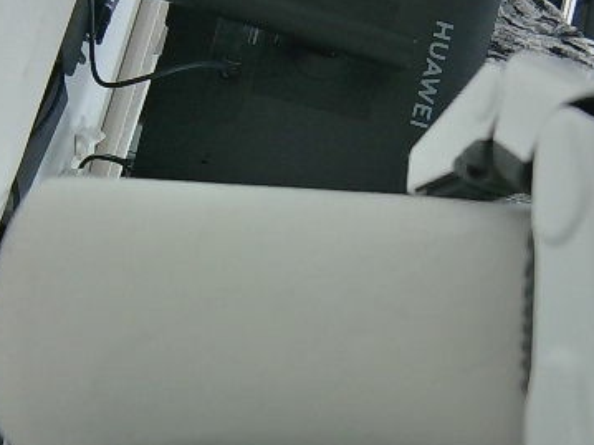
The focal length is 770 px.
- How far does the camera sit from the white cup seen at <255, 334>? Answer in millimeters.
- 108 millimeters
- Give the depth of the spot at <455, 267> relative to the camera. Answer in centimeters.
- 11.0 centimeters
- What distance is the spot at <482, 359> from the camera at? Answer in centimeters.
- 10.4 centimeters
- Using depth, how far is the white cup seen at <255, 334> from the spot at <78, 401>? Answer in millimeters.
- 29 millimeters
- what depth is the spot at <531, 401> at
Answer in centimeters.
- 9.7 centimeters
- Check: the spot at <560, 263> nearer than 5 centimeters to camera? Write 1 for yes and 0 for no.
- 0
